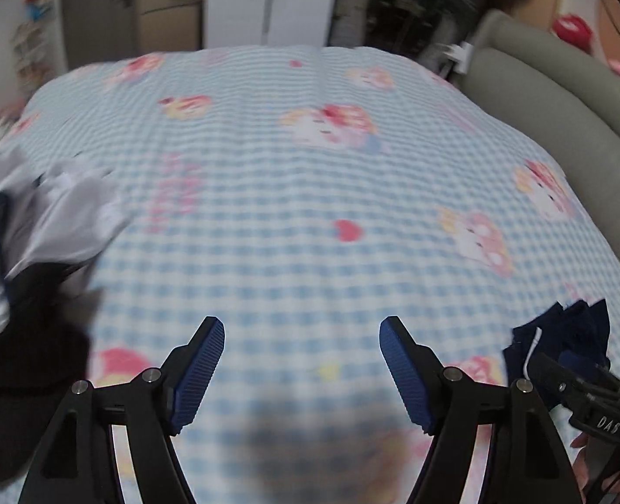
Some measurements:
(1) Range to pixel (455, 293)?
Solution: About 29.3 cm.
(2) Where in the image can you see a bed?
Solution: (307, 179)
